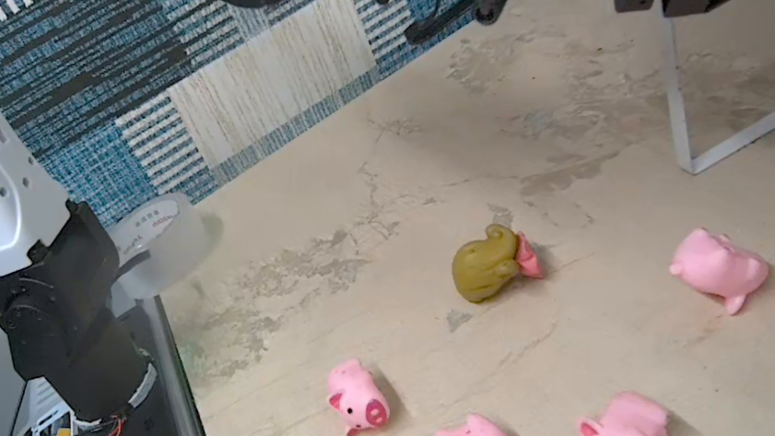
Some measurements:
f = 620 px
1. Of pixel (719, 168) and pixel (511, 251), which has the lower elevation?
Pixel (719, 168).
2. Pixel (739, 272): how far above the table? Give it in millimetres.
About 24 mm.
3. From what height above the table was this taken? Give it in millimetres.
About 286 mm.
